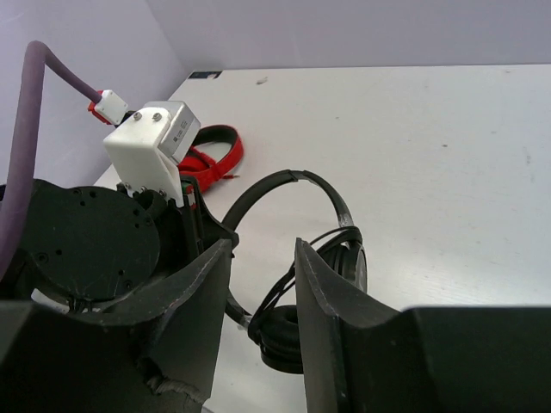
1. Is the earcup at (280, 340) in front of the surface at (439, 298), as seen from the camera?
Yes.
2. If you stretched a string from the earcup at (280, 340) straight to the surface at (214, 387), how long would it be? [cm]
Approx. 22.0 centimeters.
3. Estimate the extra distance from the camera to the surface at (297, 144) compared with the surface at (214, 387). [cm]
Approx. 22.3 centimeters.
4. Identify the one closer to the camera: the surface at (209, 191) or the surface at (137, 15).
The surface at (209, 191).
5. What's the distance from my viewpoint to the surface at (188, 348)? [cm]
Approx. 8.2 centimeters.
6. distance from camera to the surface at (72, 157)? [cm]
Approx. 76.1 centimeters.
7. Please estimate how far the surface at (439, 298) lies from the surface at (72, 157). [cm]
Approx. 78.5 centimeters.
